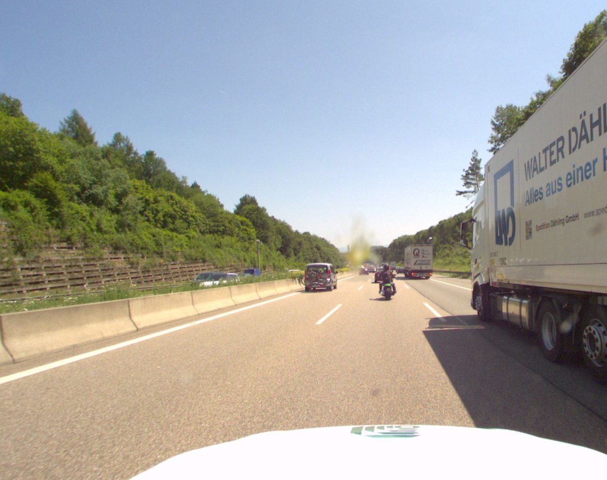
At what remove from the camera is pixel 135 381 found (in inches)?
241

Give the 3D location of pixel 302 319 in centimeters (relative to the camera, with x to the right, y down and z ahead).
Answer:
(7, 230, 1249)

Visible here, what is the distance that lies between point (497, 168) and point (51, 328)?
951cm

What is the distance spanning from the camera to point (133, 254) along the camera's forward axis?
2169 inches

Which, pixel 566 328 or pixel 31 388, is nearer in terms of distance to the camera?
pixel 566 328

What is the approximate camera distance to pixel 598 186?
4.45 metres

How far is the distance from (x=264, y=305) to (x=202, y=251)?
188ft

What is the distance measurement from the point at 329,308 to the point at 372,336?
668cm

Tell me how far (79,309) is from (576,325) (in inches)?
375

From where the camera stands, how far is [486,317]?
10.2m

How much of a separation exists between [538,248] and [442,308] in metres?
7.96

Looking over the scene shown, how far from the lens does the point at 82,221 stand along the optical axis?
48.7 meters

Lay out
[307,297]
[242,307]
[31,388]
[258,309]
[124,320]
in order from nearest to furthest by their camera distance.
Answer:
[31,388], [124,320], [258,309], [242,307], [307,297]

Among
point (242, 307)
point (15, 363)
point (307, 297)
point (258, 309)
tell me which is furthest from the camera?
point (307, 297)

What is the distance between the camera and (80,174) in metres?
54.3

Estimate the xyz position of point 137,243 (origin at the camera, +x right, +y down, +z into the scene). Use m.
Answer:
(-19.34, 0.67, 56.01)

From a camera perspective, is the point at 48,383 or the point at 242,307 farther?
the point at 242,307

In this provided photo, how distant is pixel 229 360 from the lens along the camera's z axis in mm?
7101

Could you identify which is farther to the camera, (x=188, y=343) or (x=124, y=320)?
(x=124, y=320)

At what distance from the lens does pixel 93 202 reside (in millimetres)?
58415

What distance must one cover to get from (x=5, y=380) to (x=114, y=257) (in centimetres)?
4804

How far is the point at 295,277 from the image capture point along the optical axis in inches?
1214

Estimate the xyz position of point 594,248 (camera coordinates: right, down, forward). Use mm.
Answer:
(3447, 87, 4492)
